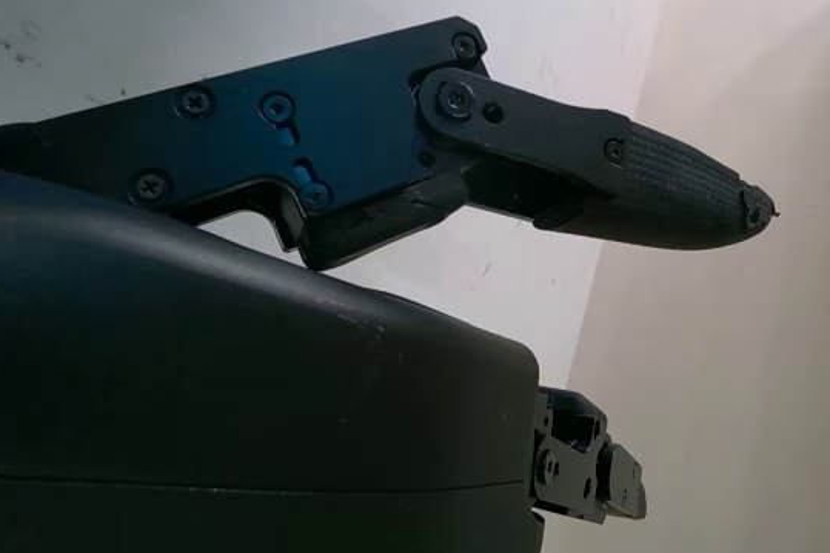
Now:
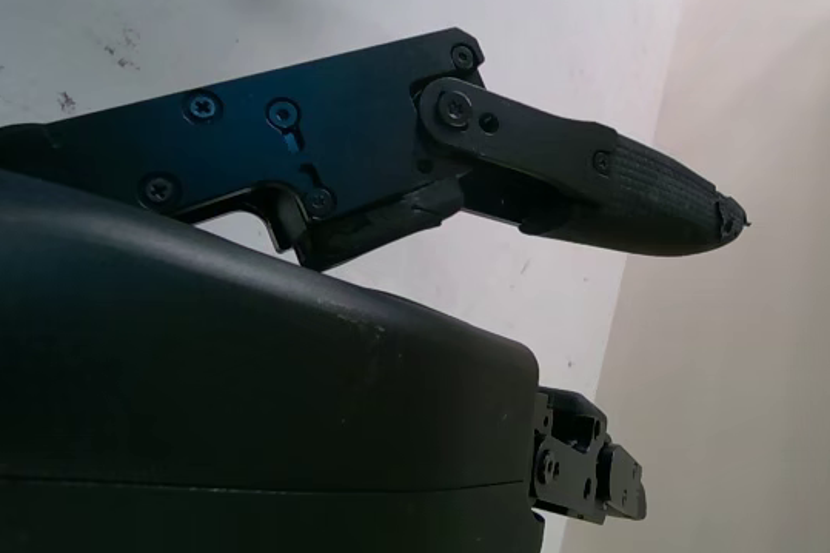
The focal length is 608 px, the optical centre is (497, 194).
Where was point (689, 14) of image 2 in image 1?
[671, 12]
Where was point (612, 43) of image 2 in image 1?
[587, 41]
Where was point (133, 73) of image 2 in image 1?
[38, 66]
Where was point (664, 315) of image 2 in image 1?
[636, 318]
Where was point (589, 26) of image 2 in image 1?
[562, 23]
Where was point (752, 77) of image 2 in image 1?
[732, 78]
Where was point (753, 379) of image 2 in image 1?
[723, 385]
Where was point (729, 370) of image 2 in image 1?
[698, 375]
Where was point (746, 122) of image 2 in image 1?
[724, 124]
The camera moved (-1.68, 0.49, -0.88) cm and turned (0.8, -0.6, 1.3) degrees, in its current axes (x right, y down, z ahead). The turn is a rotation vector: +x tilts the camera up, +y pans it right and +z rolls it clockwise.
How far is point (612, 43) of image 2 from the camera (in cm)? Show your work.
Same point in image 1: (587, 41)
Lens distortion: small
Corrected for the turn = (587, 41) rotated by (-0.8, 0.6, -1.3) degrees = (590, 48)
Disparity in x = 590 − 612 = -22 px
Pixels from centre = 590 − 497 = 93 px
Depth = (focal length × move right − pixels from centre × move ahead) / disparity = (608 × (-1.68) − 93 × (-0.88)) / (-22) = (-1021.44 − (-81.84)) / (-22) = -939.6 / (-22) = 42.7 cm
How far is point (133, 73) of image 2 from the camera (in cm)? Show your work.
Same point in image 1: (38, 66)
Lens distortion: small
Corrected for the turn = (38, 66) rotated by (-0.8, 0.6, -1.3) degrees = (46, 86)
Disparity in x = 46 − 133 = -87 px
Pixels from centre = 46 − 497 = -451 px
Depth = (focal length × move right − pixels from centre × move ahead) / disparity = (608 × (-1.68) − (-451) × (-0.88)) / (-87) = (-1021.44 − 396.88) / (-87) = -1418.32 / (-87) = 16.3 cm
